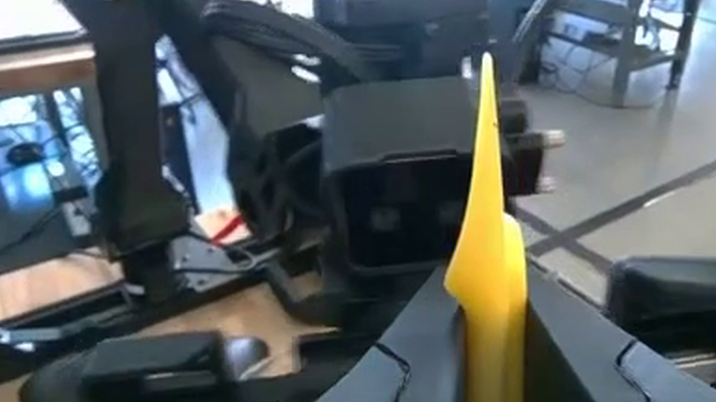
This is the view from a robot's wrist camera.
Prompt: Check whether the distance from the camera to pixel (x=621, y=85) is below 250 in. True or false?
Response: True

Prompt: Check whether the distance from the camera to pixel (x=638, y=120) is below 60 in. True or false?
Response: False

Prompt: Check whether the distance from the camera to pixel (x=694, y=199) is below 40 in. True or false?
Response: False

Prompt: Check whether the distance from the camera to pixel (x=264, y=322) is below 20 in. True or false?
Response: False

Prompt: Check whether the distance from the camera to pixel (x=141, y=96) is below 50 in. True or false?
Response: True

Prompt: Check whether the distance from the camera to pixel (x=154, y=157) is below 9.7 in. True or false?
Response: False

